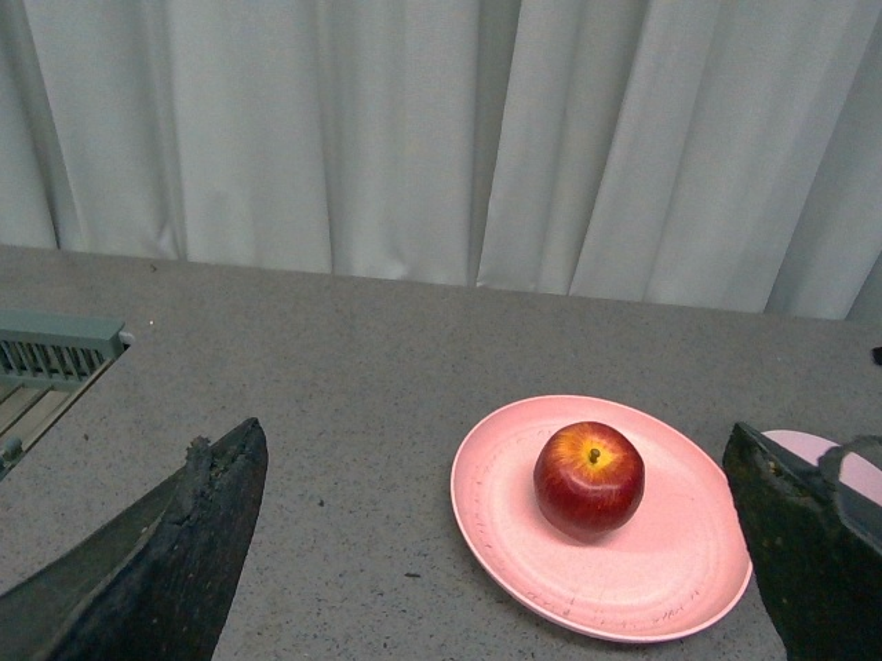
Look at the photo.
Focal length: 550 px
the way the bowl at pixel [806, 444] has to move sideways to be horizontally centred in the shot: left.
In this shot, the vertical image direction of the plate at pixel [483, 511] with respect to the grey slatted grille is down.
If the robot picked up the bowl at pixel [806, 444], it would carry it to the apple by moving it to the left in the frame.
In this picture, the bowl at pixel [806, 444] is positioned, with respect to the grey slatted grille, to the right.
Pushing the grey slatted grille to the apple moves it, in depth from the camera, closer
For the plate at pixel [483, 511] to get to the bowl at pixel [806, 444], it must be dragged across the image to the right.
Looking at the image, the apple is positioned relative to the grey slatted grille in this vertical direction: down.
